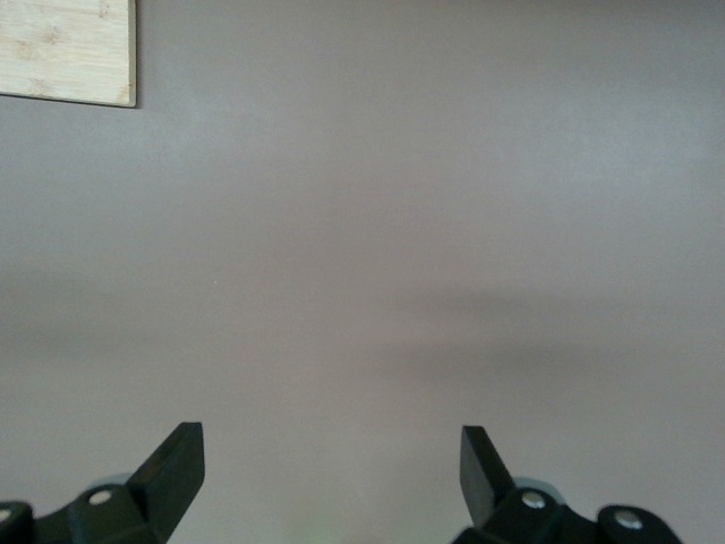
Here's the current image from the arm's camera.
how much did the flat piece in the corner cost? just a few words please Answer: can't tell from a photo
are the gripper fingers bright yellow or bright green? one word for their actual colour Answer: black
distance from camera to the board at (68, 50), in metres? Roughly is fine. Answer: 0.48 m.
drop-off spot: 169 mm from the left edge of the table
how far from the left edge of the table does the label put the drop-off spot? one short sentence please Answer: the label puts it 169 mm from the left edge.
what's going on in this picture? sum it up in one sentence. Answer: two black gripper fingers reach in from the bottom over a mostly bare grey surface, with the corner of a light wooden board at the top left.
